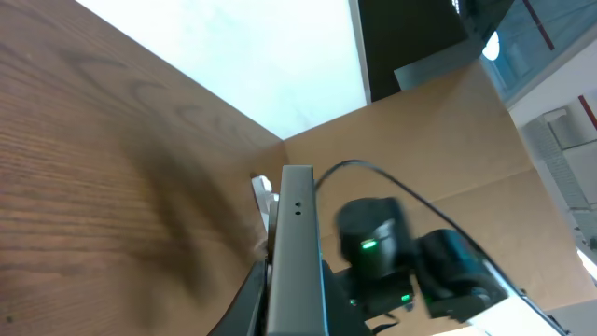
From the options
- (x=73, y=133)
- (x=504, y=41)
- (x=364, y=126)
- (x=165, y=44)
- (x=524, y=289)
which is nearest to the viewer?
(x=73, y=133)

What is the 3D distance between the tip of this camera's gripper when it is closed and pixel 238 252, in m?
0.511

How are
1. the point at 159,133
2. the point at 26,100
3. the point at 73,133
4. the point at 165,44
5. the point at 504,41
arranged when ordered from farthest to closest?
1. the point at 504,41
2. the point at 165,44
3. the point at 159,133
4. the point at 73,133
5. the point at 26,100

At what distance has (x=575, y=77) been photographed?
2.333 m

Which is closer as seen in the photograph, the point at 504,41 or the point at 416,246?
the point at 416,246

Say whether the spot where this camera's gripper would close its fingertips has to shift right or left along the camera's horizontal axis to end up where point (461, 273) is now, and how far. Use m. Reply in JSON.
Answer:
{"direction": "right", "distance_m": 0.146}

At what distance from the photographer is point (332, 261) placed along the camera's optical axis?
101.4 cm

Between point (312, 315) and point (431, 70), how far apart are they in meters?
1.191

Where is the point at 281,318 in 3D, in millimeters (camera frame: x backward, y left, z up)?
(-61, 4, -31)

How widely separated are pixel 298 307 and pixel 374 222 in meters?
0.217

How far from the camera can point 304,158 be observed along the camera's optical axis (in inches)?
45.05

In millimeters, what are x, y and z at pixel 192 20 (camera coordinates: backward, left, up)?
(-492, 177, 243)

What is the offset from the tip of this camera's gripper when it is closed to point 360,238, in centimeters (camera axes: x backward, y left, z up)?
(-17.1, -5.3, -2.8)

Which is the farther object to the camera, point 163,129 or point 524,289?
point 524,289

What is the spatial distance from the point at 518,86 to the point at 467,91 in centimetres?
233.6

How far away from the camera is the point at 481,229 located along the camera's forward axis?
92.3 centimetres

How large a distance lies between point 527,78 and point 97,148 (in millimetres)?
3282

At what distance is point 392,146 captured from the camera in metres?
1.053

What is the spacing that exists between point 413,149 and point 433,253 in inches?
30.89

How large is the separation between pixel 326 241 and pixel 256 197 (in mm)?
397

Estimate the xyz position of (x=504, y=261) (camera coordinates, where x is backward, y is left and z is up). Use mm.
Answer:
(-884, -598, -275)

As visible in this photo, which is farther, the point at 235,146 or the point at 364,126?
the point at 364,126

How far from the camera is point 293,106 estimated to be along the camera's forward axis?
938 mm

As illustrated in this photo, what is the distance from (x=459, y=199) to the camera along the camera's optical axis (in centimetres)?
96.0

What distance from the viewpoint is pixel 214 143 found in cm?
64.3

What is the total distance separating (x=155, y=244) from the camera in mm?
384

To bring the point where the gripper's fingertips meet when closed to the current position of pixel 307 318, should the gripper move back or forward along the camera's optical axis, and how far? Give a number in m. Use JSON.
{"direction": "back", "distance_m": 0.034}
